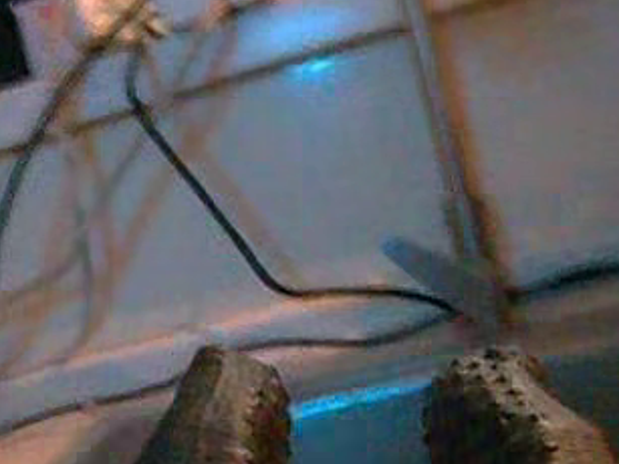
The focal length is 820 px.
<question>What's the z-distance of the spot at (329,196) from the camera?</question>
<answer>532 mm</answer>
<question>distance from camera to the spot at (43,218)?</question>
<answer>560 mm</answer>
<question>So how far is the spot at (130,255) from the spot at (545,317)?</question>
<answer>279 mm</answer>
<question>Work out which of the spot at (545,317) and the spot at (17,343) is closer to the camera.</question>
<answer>the spot at (545,317)</answer>
